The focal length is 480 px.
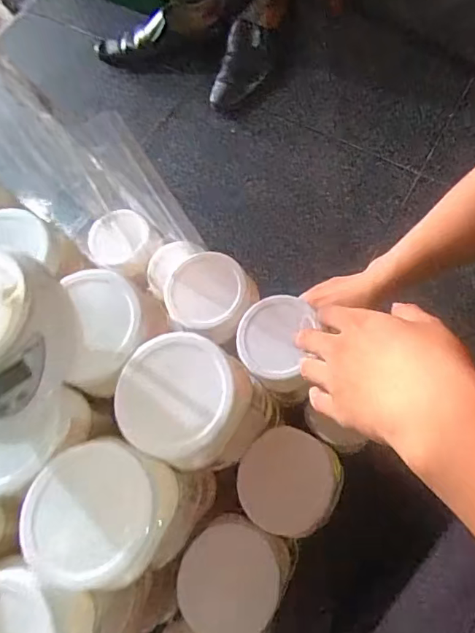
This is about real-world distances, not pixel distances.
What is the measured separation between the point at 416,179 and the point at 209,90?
1.500ft

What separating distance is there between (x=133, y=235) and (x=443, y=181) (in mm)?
543

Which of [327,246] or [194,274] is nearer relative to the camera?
[194,274]

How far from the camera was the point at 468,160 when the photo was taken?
0.819m

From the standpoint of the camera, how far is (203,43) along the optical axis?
3.268 feet

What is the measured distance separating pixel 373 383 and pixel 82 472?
22.9cm

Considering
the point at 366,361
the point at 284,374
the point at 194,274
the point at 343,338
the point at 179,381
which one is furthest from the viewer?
the point at 194,274

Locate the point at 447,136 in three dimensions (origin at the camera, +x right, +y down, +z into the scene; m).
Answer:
(0.398, -0.340, 0.830)

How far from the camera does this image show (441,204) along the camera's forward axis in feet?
1.453

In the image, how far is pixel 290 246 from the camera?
2.756 ft

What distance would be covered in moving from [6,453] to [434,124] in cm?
84.0

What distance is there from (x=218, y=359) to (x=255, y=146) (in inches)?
25.20

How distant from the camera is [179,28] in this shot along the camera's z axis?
0.982 m

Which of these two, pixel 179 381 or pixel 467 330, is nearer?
pixel 179 381

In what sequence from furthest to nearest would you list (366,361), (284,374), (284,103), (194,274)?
(284,103) > (194,274) > (284,374) > (366,361)

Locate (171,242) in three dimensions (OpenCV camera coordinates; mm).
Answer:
(-89, -113, 721)

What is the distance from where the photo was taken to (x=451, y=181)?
80.8 cm

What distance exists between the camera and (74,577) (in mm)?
357

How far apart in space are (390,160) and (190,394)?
0.661m

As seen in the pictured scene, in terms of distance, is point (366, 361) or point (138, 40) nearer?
point (366, 361)

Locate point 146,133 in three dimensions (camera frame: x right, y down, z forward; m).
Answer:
(-0.172, -0.367, 0.961)

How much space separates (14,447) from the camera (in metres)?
0.399

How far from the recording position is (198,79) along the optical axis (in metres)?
0.998
